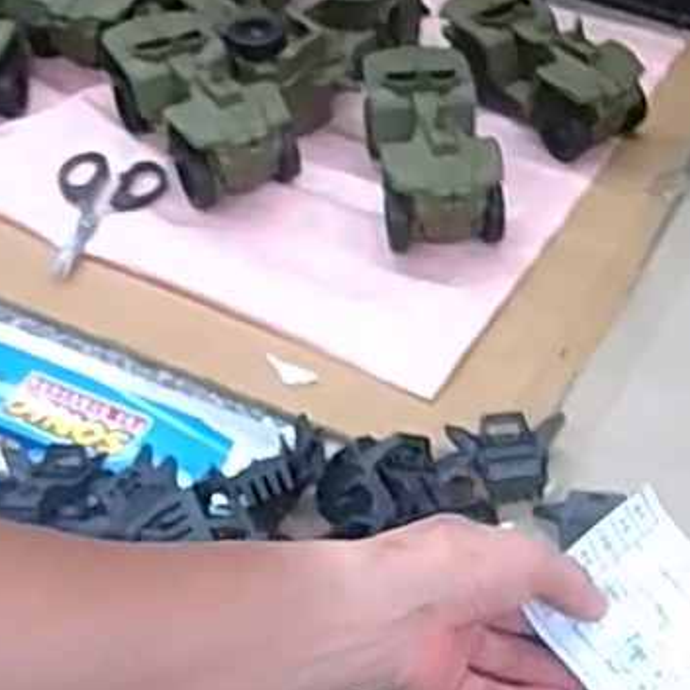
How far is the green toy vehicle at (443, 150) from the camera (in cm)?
86.8
